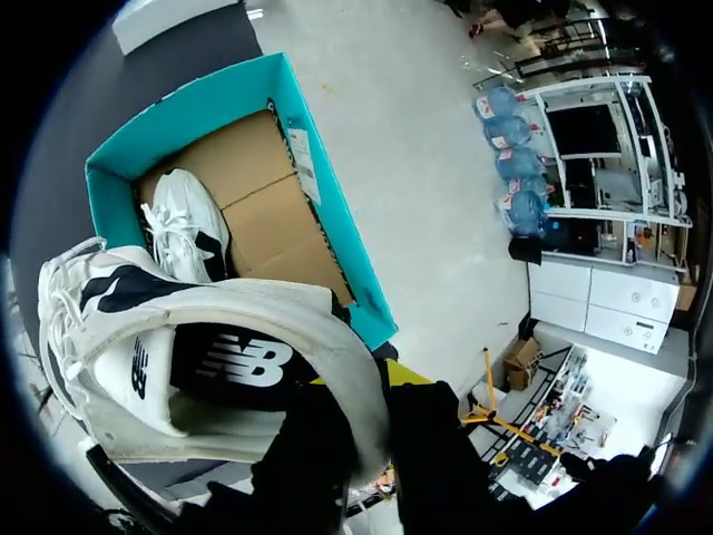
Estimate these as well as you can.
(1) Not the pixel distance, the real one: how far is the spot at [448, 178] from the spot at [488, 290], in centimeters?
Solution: 103.6 centimeters
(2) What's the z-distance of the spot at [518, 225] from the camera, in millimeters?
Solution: 1760 millimeters
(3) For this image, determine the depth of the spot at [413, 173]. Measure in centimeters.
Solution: 135.4 centimeters
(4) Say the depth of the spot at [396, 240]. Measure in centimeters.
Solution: 136.8 centimeters
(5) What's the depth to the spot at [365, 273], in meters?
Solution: 0.289 meters
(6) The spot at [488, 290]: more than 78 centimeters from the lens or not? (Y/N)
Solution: Y
